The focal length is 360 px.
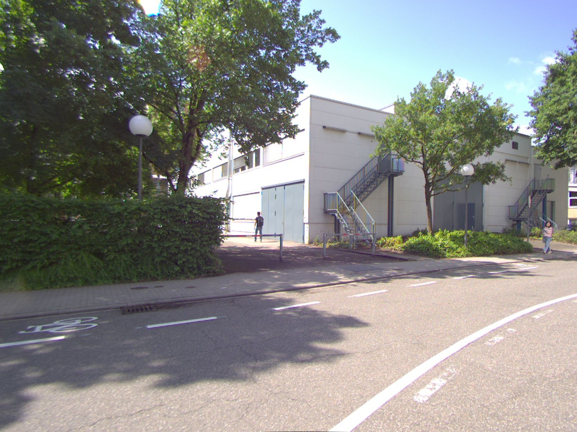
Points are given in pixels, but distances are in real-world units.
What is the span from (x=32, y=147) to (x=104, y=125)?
1878 millimetres

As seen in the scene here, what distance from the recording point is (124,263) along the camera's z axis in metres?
8.54

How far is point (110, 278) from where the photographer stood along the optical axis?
8317 mm

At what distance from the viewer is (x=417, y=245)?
583 inches

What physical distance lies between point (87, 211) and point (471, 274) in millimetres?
9814

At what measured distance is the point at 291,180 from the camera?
20.8 metres

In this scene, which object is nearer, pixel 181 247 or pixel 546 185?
pixel 181 247

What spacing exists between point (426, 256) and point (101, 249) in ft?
36.7

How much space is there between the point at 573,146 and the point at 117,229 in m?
29.5

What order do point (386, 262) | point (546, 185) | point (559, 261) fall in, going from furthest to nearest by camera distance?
point (546, 185) > point (559, 261) > point (386, 262)

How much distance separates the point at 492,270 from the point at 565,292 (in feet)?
11.8

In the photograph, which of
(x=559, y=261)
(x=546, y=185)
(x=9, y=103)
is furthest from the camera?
(x=546, y=185)

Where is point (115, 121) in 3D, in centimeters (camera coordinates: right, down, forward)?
(-520, -275, 1102)

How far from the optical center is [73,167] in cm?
1213

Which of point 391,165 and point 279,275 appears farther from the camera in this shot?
point 391,165

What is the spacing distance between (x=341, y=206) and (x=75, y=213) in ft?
46.8

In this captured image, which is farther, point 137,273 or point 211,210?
point 211,210

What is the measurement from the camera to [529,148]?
29961 mm

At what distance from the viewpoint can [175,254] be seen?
8.96 metres

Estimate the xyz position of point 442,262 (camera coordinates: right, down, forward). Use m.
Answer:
(5.34, 1.57, 12.04)

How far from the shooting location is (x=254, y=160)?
92.5ft

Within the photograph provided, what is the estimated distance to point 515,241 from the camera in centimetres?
1702

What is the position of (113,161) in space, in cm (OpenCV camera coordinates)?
(-685, -204, 1434)
